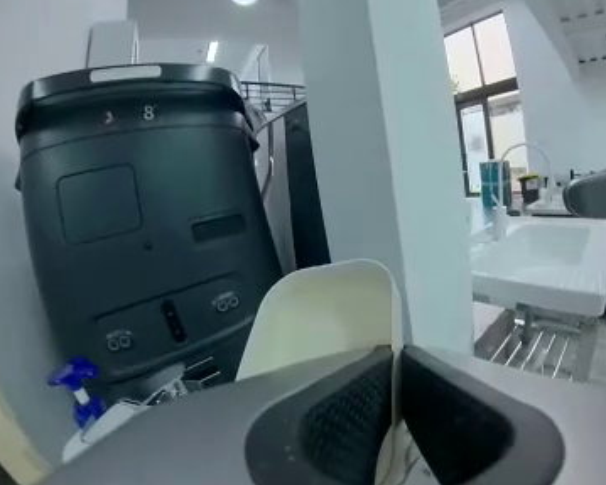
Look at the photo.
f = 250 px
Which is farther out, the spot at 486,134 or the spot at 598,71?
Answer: The spot at 486,134.
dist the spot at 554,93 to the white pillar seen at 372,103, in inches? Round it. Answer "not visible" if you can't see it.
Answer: 200 inches.
